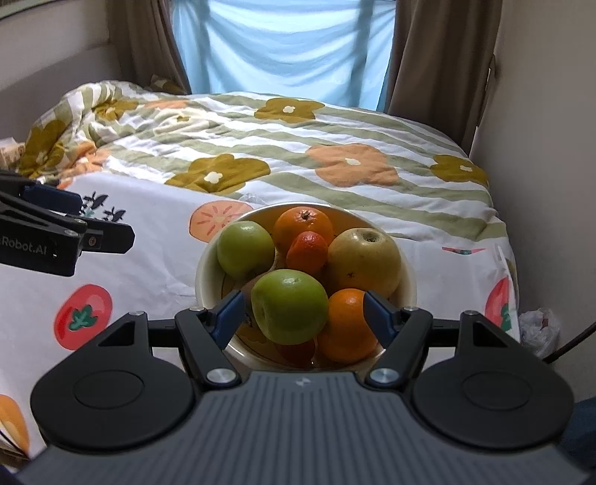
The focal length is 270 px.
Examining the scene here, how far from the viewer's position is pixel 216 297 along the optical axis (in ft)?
0.77

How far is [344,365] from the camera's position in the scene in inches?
7.27

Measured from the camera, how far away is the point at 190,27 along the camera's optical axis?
126.0 cm

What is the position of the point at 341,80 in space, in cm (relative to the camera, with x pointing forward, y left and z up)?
(137.6, -22.4, 82.5)

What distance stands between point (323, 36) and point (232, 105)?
25.27 inches

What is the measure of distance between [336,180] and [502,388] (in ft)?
2.39

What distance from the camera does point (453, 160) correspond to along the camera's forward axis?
89.8 cm

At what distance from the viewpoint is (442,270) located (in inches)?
11.72

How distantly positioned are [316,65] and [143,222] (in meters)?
1.39

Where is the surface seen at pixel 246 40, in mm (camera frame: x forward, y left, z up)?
(1298, 311, 1076)

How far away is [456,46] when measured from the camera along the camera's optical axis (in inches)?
37.58

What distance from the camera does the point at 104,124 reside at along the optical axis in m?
0.92

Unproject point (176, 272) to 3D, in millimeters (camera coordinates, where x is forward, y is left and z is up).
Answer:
(272, 132, -47)

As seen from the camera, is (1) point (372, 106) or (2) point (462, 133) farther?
(1) point (372, 106)

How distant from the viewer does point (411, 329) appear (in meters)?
0.08

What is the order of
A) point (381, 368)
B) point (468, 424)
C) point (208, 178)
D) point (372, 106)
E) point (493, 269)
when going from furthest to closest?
point (372, 106) > point (208, 178) > point (493, 269) > point (381, 368) > point (468, 424)

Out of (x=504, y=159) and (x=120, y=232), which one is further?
(x=504, y=159)

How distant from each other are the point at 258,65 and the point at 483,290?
157.7 cm

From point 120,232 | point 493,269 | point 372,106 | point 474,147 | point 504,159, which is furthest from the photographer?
point 372,106

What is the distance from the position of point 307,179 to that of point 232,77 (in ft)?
3.75

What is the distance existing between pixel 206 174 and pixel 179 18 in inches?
52.00

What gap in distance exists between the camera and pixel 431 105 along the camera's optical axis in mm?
1195

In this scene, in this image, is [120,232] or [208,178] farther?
[208,178]
